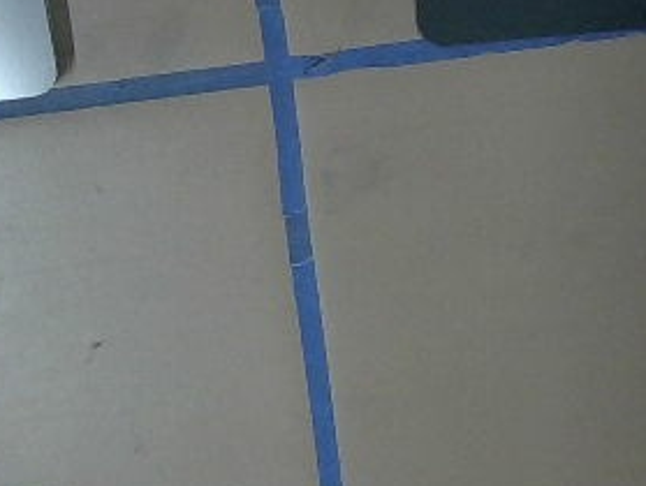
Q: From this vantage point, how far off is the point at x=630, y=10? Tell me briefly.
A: Somewhere near 43.7cm.
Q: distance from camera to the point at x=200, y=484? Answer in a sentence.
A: I'd estimate 50.1cm.
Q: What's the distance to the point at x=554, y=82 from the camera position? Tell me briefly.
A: About 44.7cm from the camera.
